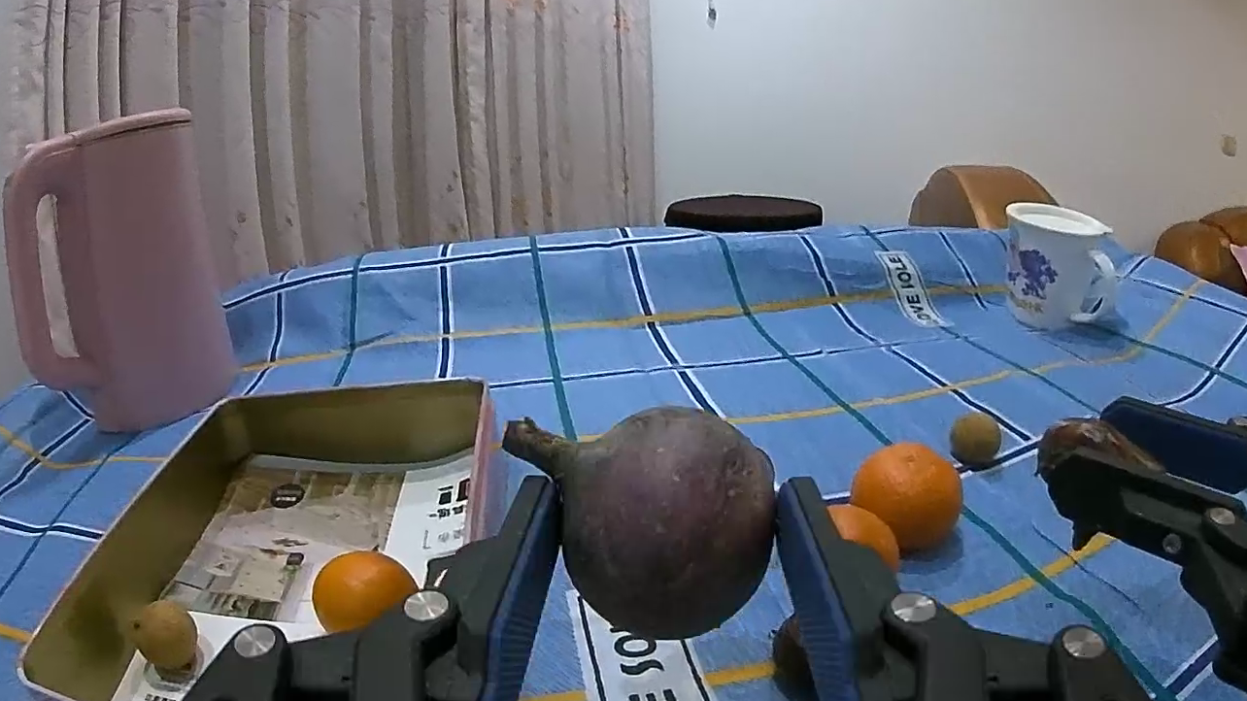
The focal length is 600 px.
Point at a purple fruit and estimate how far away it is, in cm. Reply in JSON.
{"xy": [667, 523], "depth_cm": 10.3}
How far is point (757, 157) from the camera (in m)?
2.633
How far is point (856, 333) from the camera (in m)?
0.445
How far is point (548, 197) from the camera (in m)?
2.000
